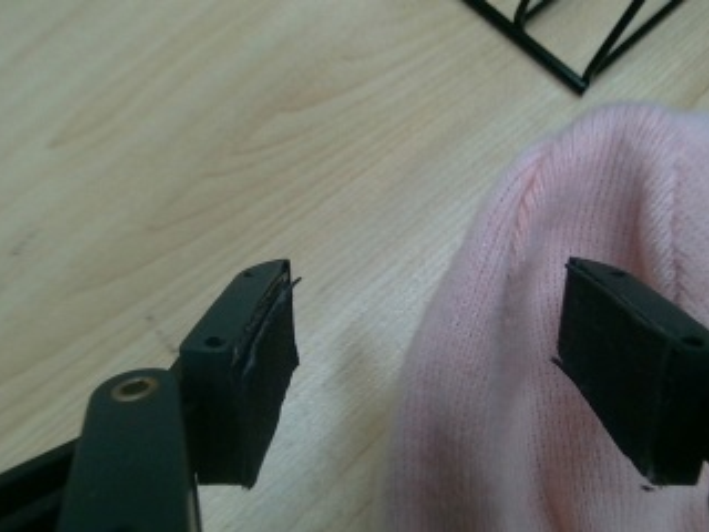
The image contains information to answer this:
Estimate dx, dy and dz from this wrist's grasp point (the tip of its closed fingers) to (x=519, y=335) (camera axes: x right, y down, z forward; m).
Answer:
(0.035, 0.014, 0.032)

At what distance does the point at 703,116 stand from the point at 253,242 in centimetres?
15.6

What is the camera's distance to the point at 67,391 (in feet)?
0.527

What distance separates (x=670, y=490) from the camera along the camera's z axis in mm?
121

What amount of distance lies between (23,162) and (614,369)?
20.7 centimetres

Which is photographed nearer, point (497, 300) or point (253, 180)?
point (497, 300)

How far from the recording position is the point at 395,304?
15.3 centimetres

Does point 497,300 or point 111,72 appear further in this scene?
point 111,72

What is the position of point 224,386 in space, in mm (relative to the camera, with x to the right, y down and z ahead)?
(-19, 18, 71)

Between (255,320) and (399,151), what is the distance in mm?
102

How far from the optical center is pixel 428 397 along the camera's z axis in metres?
0.144

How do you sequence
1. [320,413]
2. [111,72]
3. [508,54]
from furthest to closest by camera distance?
[111,72]
[508,54]
[320,413]

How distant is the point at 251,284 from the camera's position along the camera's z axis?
0.093m

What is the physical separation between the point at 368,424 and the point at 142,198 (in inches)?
4.39

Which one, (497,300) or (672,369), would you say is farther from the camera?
(497,300)

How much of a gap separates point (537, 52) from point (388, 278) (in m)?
0.096

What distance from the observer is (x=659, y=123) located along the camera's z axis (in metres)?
0.155

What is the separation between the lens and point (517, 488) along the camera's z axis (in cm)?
13.4

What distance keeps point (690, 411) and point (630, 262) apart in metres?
0.089

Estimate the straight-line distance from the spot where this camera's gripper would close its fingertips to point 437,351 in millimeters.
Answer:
40

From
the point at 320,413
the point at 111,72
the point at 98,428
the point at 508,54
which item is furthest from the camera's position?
the point at 111,72

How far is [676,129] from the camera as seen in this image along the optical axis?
0.153 metres

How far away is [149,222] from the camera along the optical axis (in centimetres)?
17.2

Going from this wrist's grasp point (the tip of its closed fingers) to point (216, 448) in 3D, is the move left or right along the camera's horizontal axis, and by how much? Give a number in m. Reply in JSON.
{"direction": "left", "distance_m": 0.036}

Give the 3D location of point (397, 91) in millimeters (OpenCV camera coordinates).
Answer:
(16, -62, 171)

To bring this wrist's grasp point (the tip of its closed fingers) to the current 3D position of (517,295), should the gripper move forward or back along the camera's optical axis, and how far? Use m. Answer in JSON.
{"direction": "forward", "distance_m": 0.035}

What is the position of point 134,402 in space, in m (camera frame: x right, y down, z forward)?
(-0.030, 0.018, 0.066)
